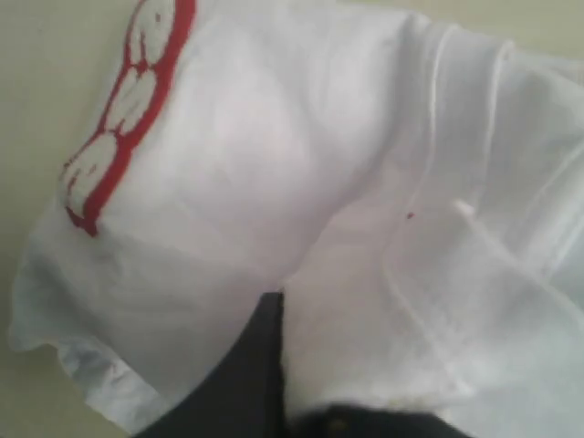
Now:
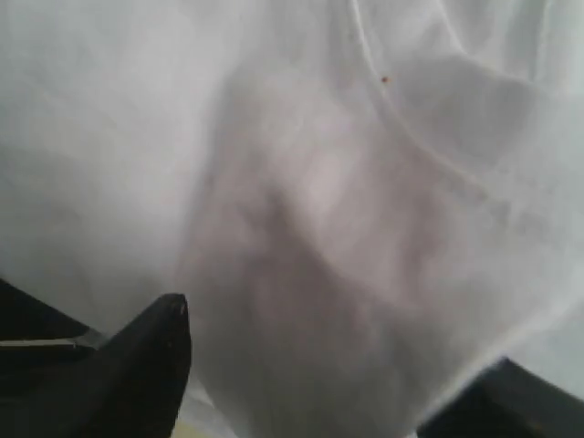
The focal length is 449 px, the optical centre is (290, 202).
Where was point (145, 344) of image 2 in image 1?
on the gripper
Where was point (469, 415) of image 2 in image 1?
on the gripper
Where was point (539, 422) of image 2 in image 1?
on the gripper
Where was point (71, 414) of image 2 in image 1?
on the gripper
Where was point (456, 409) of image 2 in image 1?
on the gripper
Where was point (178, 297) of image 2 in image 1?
on the gripper
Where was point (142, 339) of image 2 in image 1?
on the gripper
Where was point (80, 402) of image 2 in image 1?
on the gripper
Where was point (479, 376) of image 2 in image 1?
on the gripper
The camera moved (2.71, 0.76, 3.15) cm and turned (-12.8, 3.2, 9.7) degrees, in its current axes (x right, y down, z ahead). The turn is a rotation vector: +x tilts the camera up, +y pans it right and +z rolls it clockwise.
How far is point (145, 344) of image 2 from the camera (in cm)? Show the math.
Match in image 1: it moves with the camera, so can't triangulate
Estimated depth: about 8.9 cm
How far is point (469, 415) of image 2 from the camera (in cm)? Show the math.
Match in image 1: it moves with the camera, so can't triangulate
Estimated depth: about 7.7 cm
